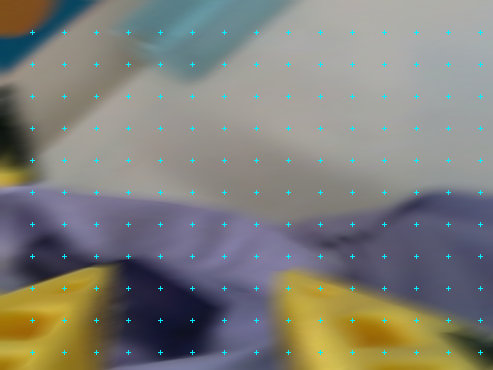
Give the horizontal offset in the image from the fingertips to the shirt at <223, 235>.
Right 1.2 cm.
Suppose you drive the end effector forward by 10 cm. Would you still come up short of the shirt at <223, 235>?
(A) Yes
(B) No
B
